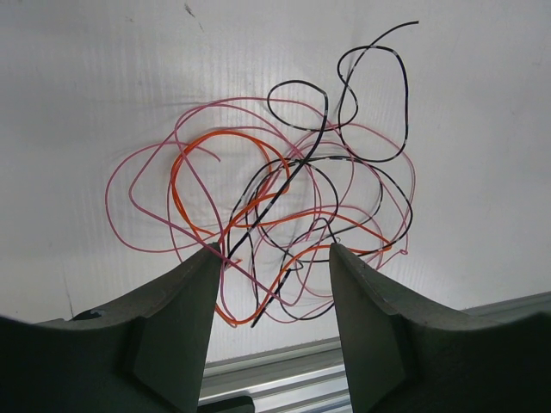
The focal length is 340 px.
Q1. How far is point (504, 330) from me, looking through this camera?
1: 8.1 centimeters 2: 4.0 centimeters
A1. 2

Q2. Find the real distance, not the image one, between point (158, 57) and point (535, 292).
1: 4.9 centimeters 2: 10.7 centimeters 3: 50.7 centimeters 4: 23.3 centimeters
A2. 3

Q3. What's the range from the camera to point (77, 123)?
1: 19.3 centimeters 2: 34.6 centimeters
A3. 1

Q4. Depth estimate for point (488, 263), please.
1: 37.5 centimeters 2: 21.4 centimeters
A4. 1

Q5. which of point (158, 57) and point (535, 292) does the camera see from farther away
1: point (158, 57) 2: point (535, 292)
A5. 2

